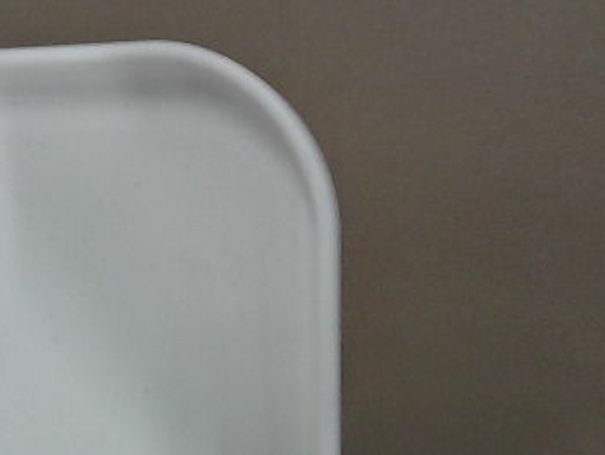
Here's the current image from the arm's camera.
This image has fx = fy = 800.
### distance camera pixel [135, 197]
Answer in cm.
17.5 cm from the camera.

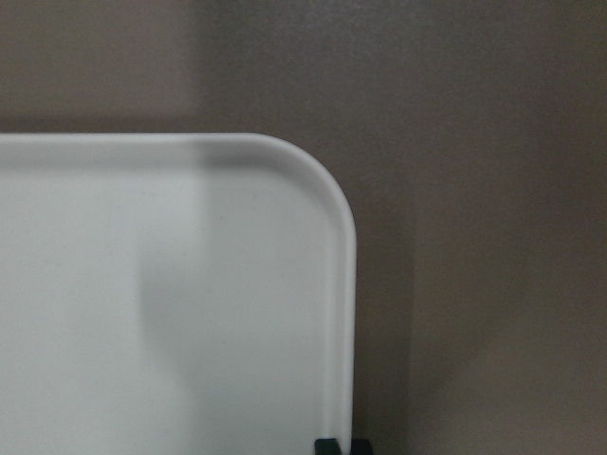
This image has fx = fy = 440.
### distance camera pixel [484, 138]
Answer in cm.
14.2 cm from the camera.

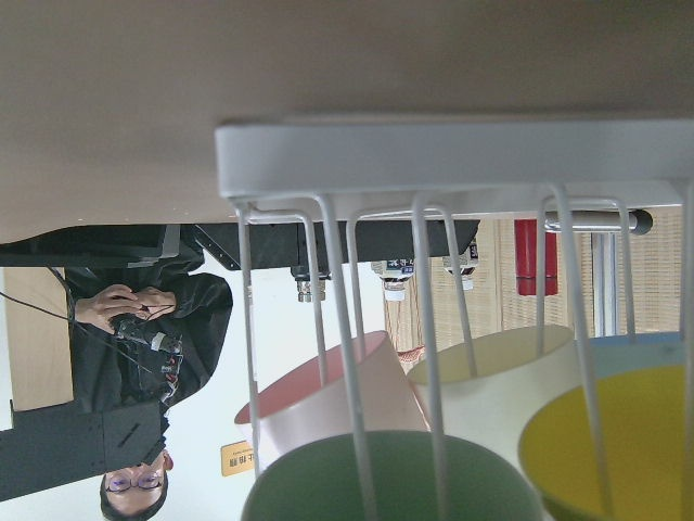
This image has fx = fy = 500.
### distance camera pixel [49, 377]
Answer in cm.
90.5 cm from the camera.

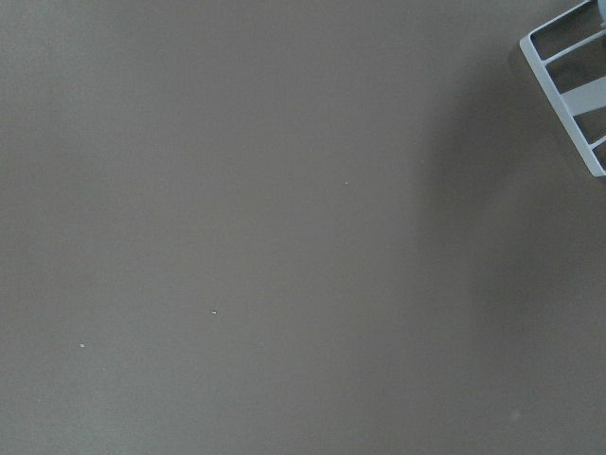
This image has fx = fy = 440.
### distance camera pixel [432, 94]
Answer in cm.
35.9 cm from the camera.

